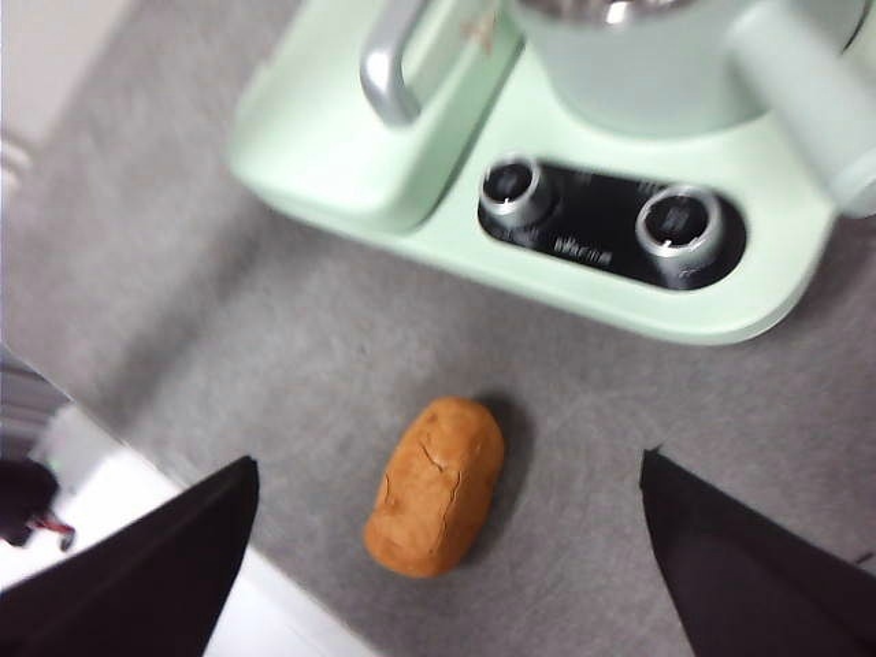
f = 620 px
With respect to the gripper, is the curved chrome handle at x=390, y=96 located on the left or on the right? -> left
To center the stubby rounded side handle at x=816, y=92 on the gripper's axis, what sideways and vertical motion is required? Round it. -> 12 centimetres to the right, 7 centimetres up
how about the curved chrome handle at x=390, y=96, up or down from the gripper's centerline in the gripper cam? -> up
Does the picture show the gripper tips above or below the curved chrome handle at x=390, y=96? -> below
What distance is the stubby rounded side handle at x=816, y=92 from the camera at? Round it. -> 20 centimetres
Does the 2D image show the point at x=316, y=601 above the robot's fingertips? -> no
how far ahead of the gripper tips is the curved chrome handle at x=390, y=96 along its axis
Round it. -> 23 centimetres
